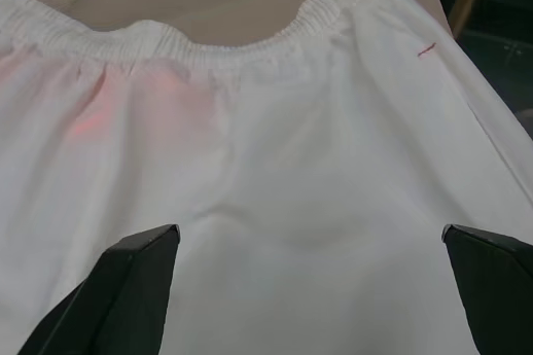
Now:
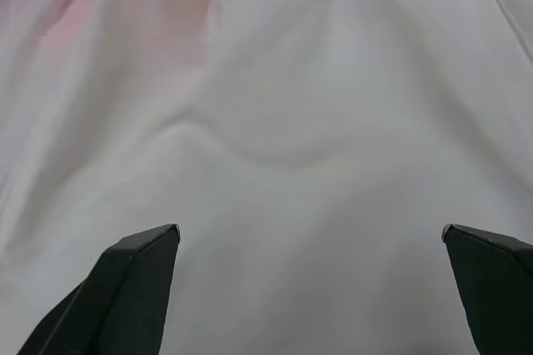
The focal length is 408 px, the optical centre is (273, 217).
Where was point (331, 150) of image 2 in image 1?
[336, 218]
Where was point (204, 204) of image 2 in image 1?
[229, 276]
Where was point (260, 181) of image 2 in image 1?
[277, 251]
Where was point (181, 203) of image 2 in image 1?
[208, 276]
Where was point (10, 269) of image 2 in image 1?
hidden
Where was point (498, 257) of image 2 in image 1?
on the gripper
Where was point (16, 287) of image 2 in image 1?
out of view
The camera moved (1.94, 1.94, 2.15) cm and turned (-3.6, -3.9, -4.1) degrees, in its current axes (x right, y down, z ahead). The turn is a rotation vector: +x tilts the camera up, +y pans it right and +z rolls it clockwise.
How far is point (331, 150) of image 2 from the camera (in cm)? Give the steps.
Same point in image 1: (336, 218)
Lens distortion: small
Without the rotation = (336, 218) rotated by (3.6, 3.9, 4.1) degrees = (366, 198)
Disparity in y = 198 - 150 = 48 px
Pixels from centre = 198 - 217 = -19 px
Depth = (focal length · move down - pixels from centre · move ahead) / disparity = (408 · 1.94 - (-19) · 2.15) / 48 = (791.52 - (-40.85)) / 48 = 832.37 / 48 = 17.3 cm
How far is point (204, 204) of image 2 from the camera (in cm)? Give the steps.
Same point in image 1: (229, 276)
Lens distortion: small
Without the rotation = (229, 276) rotated by (3.6, 3.9, 4.1) degrees = (254, 248)
Disparity in x = 254 - 204 = 50 px
Pixels from centre = 254 - 273 = -19 px
Depth = (focal length · move right - pixels from centre · move ahead) / disparity = (408 · 1.94 - (-19) · 2.15) / 50 = (791.52 - (-40.85)) / 50 = 832.37 / 50 = 16.6 cm
